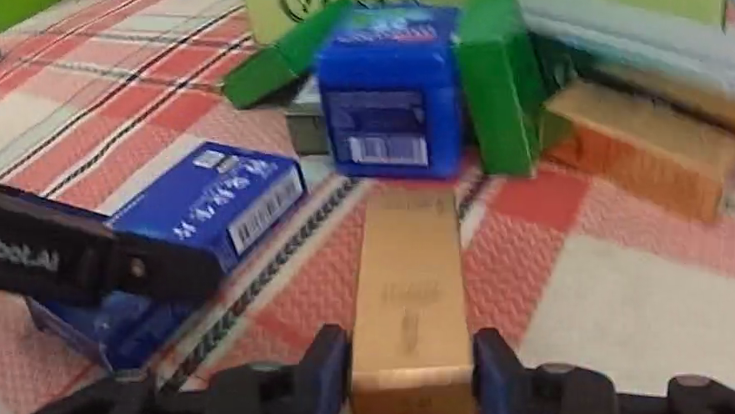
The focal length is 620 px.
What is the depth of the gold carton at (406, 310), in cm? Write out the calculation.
True size ≈ 2.5 cm
Edge pixels: (354, 313), (465, 307)
Size in pixels = sqrt((465 - 354)^2 + (313 - 307)^2) = 111 px
Distance = focal length * true size / size in pixels = 620 * 2.5 / 111 = 14.0 cm
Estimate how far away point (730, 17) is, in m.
0.350
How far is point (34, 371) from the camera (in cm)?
18.4
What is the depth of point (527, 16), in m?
0.266
